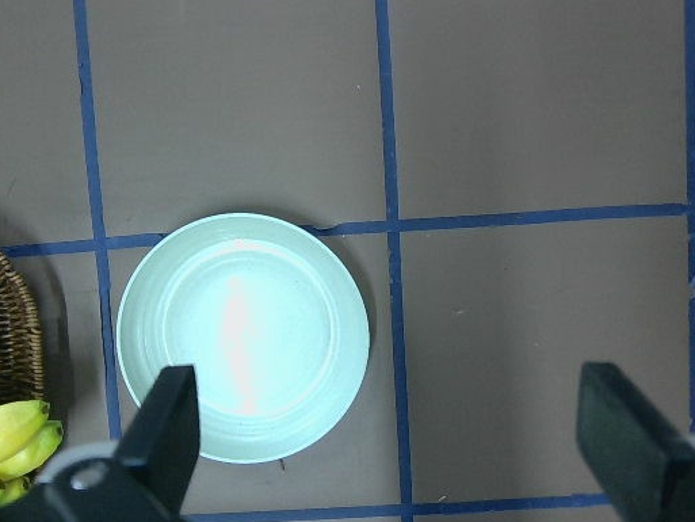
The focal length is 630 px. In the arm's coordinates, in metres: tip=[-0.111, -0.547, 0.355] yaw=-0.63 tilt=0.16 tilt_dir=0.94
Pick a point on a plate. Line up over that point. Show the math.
Plate: pixel (241, 297)
Going straight down, the gripper lands at: (366, 250)
Gap right in the picture ≈ -0.101 m
Gap up in the picture ≈ -0.036 m
Picture right, in the arm's axes = (cos(yaw), sin(yaw)) = (cos(-0.63), sin(-0.63)) = (0.808, -0.589)
Picture up, in the arm's axes = (-sin(yaw), cos(yaw)) = (0.589, 0.808)
Move = gap right × picture right + gap up × picture up = -0.101 × (0.808, -0.589) + (-0.036) × (0.589, 0.808) = (-0.103, 0.030) m
New position = tip + move = (-0.111, -0.547) + (-0.103, 0.030) = (-0.214, -0.517) m
Distance to move = √((-0.103)² + 0.030²) = 0.107 m
Already lined up (within 0.02 m)? 0.107 ≥ 0.02, so no
